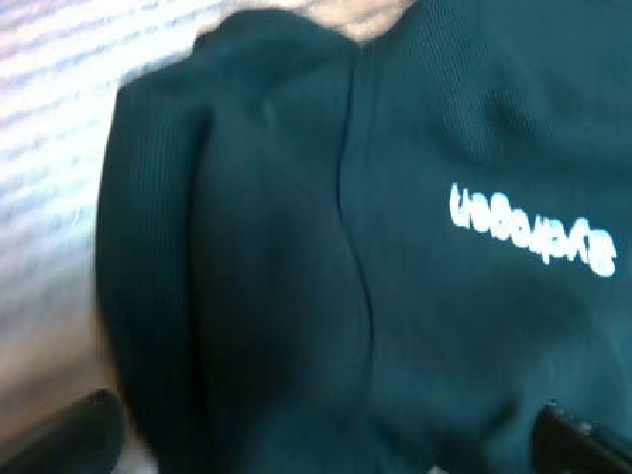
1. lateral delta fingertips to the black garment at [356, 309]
Right 0.8 centimetres.
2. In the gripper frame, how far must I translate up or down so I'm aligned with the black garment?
Up 0.1 centimetres.
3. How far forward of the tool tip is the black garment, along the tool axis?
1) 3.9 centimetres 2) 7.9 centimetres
1) 3.9 centimetres
